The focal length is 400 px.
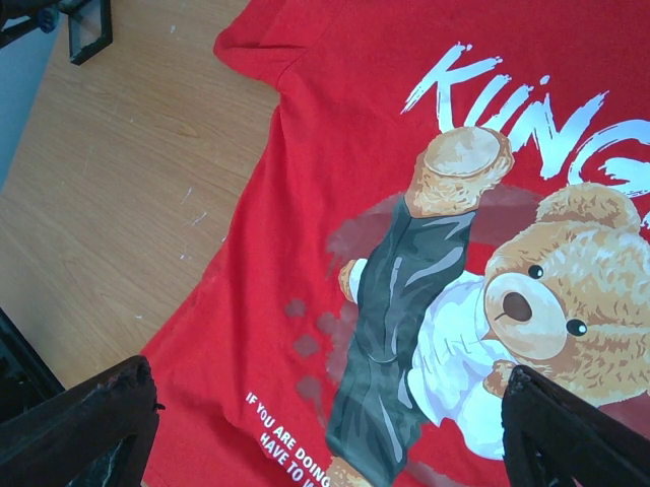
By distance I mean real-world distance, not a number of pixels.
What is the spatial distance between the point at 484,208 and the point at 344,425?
0.180 m

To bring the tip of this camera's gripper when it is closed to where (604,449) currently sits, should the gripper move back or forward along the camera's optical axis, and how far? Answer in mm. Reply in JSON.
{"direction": "back", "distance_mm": 36}

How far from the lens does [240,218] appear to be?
336mm

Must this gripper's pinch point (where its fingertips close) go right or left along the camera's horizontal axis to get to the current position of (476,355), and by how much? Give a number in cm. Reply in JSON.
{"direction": "right", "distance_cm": 9.6}

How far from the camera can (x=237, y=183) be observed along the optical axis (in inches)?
14.14

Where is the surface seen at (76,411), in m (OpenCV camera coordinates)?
(-0.042, 0.029, 0.067)

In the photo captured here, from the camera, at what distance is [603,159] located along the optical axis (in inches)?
9.06

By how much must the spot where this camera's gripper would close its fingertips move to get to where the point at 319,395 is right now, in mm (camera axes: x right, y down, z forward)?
(-5, 82, 201)

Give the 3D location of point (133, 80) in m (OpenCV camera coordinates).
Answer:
(-0.215, -0.181, 0.443)

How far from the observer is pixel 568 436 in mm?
69

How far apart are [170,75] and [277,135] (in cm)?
17.5

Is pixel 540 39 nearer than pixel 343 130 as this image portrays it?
Yes

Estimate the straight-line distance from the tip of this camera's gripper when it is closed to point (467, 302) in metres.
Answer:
0.187

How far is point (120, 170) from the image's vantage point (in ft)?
1.440

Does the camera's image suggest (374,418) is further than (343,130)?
No

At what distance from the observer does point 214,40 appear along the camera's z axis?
38.9cm

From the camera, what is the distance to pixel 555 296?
0.236m

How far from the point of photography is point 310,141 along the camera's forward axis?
0.313 meters

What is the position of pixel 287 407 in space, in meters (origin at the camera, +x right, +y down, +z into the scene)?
(-0.029, 0.130, 0.310)

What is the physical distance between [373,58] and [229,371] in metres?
0.278

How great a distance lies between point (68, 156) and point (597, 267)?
1.825 feet

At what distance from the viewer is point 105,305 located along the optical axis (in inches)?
16.91

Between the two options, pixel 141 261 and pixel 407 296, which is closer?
pixel 407 296

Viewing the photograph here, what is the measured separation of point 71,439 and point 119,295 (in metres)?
0.397

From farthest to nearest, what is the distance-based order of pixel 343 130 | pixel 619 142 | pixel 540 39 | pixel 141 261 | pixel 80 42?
pixel 80 42
pixel 141 261
pixel 343 130
pixel 540 39
pixel 619 142

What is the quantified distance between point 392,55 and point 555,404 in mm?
278

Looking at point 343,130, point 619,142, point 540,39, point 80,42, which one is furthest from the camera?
point 80,42
